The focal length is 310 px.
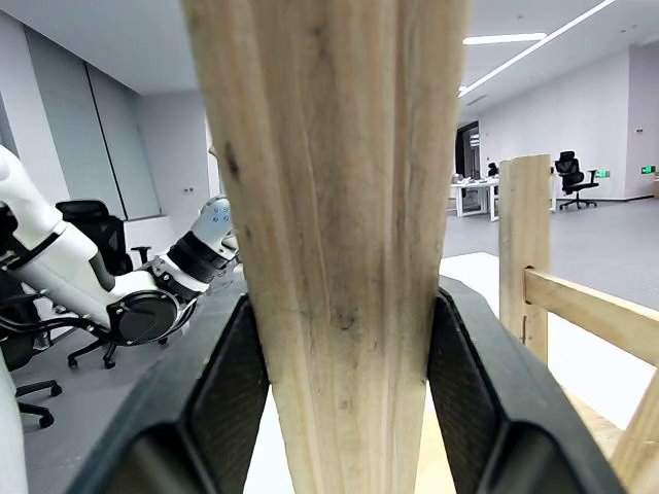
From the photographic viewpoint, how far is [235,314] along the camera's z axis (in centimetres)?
7.0

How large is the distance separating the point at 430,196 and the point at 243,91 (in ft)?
0.130

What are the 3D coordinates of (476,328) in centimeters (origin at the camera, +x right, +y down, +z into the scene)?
(2.8, 1.4, 6.4)

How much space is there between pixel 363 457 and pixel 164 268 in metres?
0.360

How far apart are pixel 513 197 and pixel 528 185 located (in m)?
0.013

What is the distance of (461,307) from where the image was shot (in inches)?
2.76

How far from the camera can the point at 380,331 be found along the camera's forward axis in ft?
0.247

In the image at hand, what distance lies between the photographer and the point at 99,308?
33.7cm

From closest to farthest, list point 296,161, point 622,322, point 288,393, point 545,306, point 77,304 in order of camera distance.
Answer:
point 296,161 → point 288,393 → point 622,322 → point 545,306 → point 77,304

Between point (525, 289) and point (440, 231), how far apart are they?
0.802 ft

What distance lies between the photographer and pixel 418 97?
0.057 metres

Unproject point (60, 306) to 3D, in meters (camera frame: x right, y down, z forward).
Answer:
(-0.293, 0.046, 0.325)

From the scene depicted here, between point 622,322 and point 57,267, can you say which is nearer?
point 622,322

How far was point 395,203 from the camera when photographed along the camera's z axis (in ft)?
0.205

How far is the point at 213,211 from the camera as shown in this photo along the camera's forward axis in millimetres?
373

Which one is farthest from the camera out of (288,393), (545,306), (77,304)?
(77,304)

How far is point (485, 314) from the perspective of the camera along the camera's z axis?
0.069 meters

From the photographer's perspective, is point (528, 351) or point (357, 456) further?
point (357, 456)

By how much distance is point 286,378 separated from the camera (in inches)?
3.22

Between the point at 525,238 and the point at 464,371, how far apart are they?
23.6 centimetres

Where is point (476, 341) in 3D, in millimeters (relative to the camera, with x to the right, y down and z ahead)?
(26, 15, 61)

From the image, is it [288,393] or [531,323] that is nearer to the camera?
[288,393]
